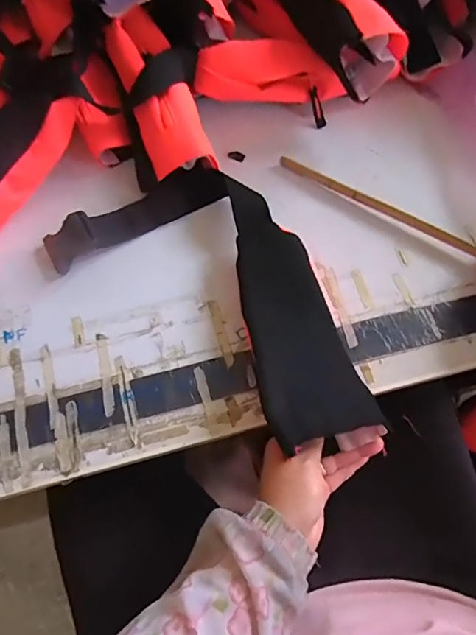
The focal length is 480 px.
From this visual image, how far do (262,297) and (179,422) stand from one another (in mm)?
140

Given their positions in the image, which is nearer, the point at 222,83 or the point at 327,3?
the point at 327,3

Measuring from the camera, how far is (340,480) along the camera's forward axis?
43.3cm

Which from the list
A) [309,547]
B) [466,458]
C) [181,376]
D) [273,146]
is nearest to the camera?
[309,547]

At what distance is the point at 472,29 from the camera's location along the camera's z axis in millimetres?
587

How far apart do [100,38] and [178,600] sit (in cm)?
57.3

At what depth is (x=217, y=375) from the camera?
45.9 centimetres

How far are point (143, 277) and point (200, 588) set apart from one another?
29.1 cm

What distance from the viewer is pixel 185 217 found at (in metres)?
0.521

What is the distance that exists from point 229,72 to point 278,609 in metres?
0.516

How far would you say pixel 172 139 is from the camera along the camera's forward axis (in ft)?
1.607

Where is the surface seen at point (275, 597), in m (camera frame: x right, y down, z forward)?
(0.026, 0.198, 0.336)

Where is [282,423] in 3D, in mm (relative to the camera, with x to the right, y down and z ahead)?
(37, 87, 394)

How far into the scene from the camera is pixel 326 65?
52.7 cm

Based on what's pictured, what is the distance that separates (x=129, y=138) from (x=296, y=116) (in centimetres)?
20.0

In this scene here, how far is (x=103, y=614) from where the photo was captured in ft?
1.502

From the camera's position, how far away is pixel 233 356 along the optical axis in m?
0.466

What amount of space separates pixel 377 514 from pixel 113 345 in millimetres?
298

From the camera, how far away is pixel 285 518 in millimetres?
372

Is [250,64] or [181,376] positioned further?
[250,64]

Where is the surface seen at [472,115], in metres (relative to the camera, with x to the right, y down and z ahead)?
(0.264, -0.227, 0.535)

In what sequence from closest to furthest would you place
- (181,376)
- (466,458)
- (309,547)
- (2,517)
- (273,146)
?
1. (309,547)
2. (181,376)
3. (466,458)
4. (273,146)
5. (2,517)
